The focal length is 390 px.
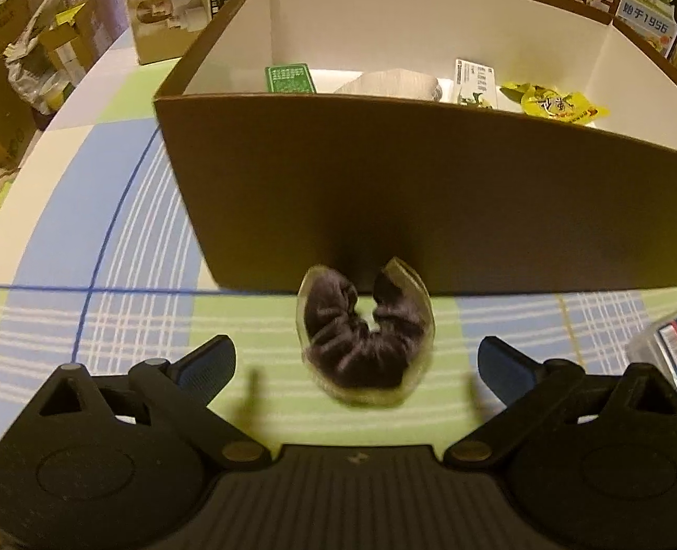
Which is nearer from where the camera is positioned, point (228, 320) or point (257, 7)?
point (228, 320)

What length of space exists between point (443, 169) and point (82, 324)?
0.211 metres

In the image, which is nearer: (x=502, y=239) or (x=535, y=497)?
(x=535, y=497)

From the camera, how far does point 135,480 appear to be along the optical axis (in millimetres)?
51

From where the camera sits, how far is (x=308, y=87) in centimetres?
22.3

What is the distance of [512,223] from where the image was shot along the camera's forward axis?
0.160 meters

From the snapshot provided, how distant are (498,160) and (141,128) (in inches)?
11.46

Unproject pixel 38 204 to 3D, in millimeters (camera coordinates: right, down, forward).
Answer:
(-240, -50, 238)

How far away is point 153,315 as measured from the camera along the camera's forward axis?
20.0 cm

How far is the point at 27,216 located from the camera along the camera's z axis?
231mm

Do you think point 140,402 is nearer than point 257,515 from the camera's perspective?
No

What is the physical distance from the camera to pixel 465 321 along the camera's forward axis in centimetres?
20.8

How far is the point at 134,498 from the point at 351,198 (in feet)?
0.415

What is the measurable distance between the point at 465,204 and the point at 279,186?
0.246 ft

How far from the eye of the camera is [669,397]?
0.064m

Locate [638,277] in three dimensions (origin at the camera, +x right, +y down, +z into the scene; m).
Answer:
(0.201, 0.006, 0.204)

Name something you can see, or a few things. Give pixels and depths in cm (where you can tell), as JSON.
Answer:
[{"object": "yellow snack packet", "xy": [556, 104], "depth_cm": 28.8}, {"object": "clear wrapper", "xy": [365, 331]}]

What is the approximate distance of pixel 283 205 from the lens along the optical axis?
0.502 ft
